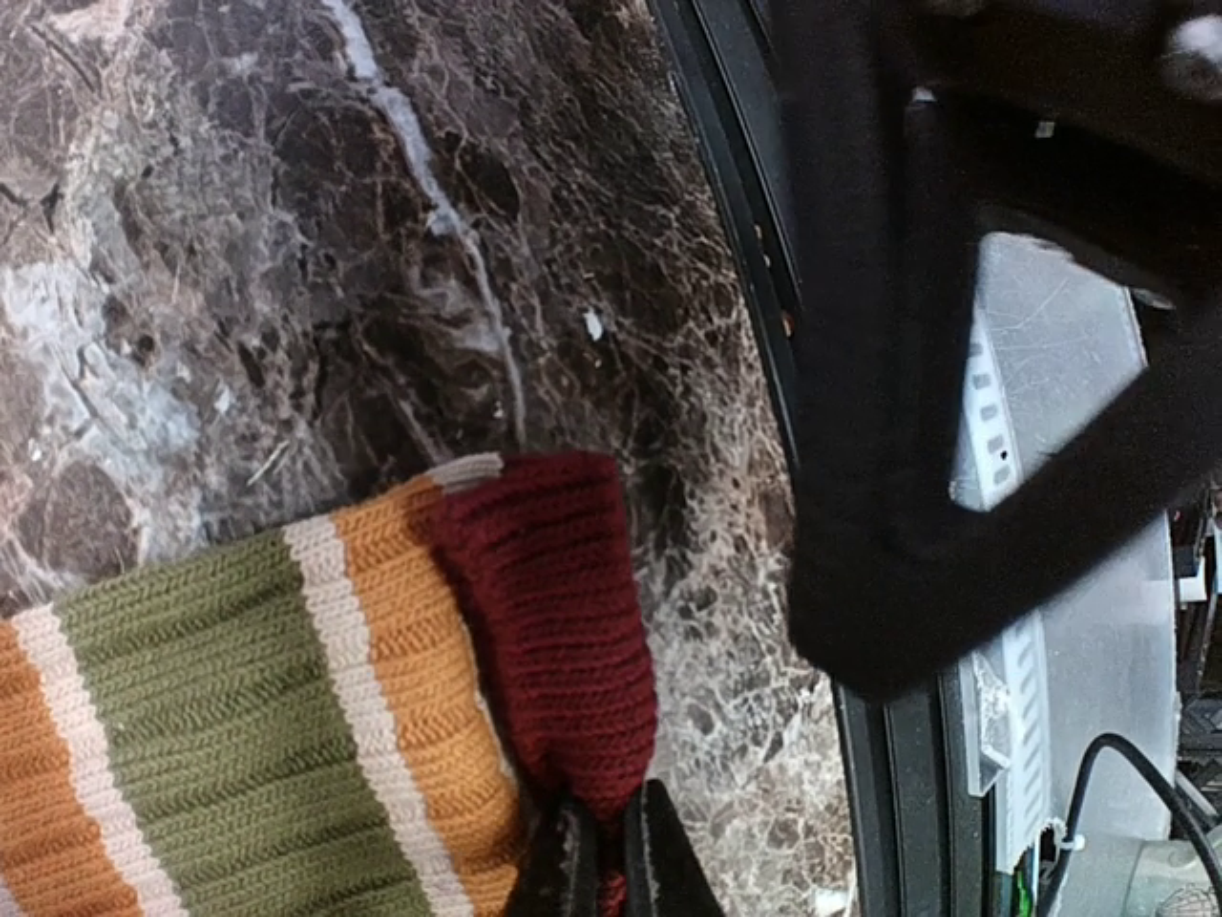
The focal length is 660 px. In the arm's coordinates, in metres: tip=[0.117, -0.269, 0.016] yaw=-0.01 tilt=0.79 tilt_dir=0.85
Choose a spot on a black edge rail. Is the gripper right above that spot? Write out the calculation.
Black edge rail: pixel (919, 826)
Where the gripper would land: (611, 808)
Gap right in the image ≈ 0.110 m
Gap up in the image ≈ -0.042 m
Image right, in the arm's axes = (cos(yaw), sin(yaw)) = (cos(-0.01), sin(-0.01)) = (1.000, -0.010)
Image up, in the arm's axes = (-sin(yaw), cos(yaw)) = (0.010, 1.000)
Move = gap right * image right + gap up * image up = 0.110 * (1.000, -0.010) + (-0.042) * (0.010, 1.000) = (0.110, -0.043) m
Goal = tip + move = (0.117, -0.269) + (0.110, -0.043) = (0.227, -0.312) m
Length of the move = sqrt(0.110^2 + (-0.043)^2) = 0.118 m
Lined up (within 0.02 m)? 0.118 >= 0.02, so no
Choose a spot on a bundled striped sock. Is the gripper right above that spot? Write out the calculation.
Bundled striped sock: pixel (249, 730)
Where the gripper would land: (611, 808)
Gap right in the image ≈ -0.052 m
Gap up in the image ≈ 0.017 m
Image right, in the arm's axes = (cos(yaw), sin(yaw)) = (cos(-0.01), sin(-0.01)) = (1.000, -0.010)
Image up, in the arm's axes = (-sin(yaw), cos(yaw)) = (0.010, 1.000)
Move = gap right * image right + gap up * image up = -0.052 * (1.000, -0.010) + 0.017 * (0.010, 1.000) = (-0.052, 0.018) m
Goal = tip + move = (0.117, -0.269) + (-0.052, 0.018) = (0.065, -0.251) m
Length of the move = sqrt((-0.052)^2 + 0.018^2) = 0.055 m
Lined up (within 0.02 m)? 0.055 >= 0.02, so no
